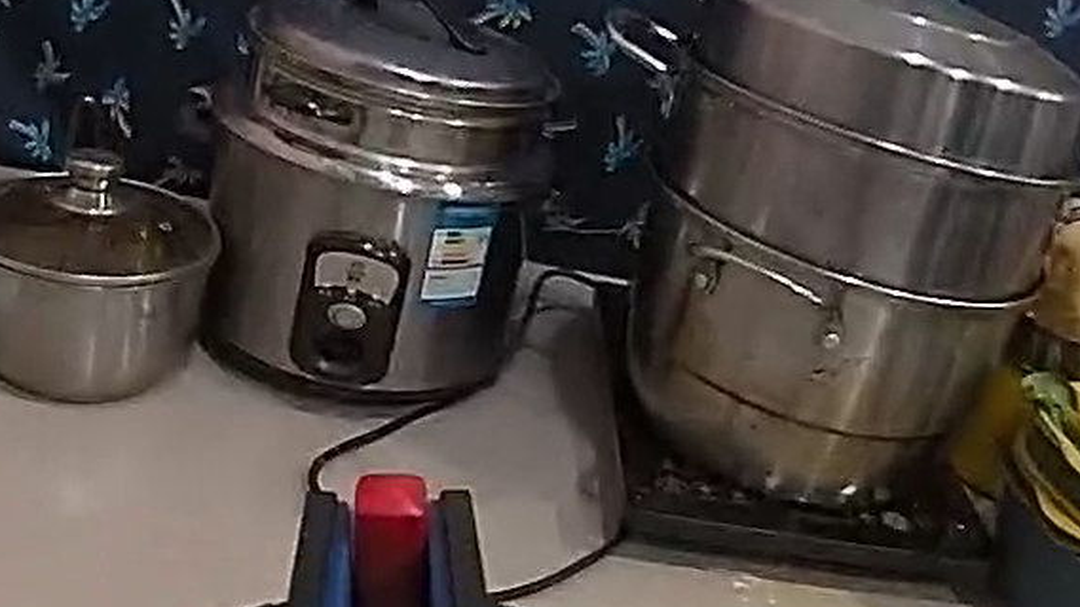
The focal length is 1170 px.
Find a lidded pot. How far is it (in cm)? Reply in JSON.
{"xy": [82, 279], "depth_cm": 74.7}
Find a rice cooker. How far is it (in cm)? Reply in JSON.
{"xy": [374, 224], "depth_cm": 77.9}
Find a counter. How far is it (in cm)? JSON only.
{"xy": [82, 507], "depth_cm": 68.2}
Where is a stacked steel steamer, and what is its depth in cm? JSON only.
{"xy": [851, 224], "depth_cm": 65.9}
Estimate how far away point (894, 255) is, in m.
0.655
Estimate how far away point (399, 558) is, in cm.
11.5
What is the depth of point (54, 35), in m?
1.109
